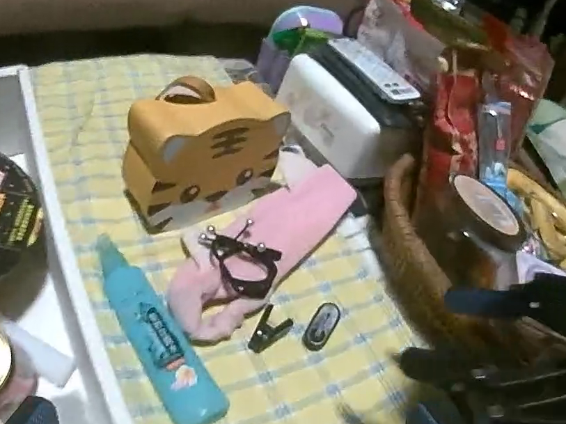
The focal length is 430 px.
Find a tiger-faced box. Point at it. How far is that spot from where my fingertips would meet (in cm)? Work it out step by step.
Where the fingertips would meet: at (233, 386), depth ≈ 13.1 cm
Tiger-faced box: at (206, 161), depth ≈ 33.8 cm
Forward = object depth - fingertip depth = 33.8 - 13.1 = 20.7 cm
Right of the fingertips ≈ -2.2 cm
Down from the fingertips ≈ -12.6 cm
Straight-line distance = √(forward² + right² + down²) = √(20.7² + (-2.2)² + (-12.6)²) = 24.3 cm
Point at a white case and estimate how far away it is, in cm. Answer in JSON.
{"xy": [335, 119], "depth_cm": 44.8}
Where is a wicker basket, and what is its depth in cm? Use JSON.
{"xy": [411, 258], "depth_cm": 33.8}
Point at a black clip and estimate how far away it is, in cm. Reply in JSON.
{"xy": [269, 331], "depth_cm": 32.5}
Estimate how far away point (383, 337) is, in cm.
35.9
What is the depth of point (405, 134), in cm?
42.6
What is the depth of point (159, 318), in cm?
29.7
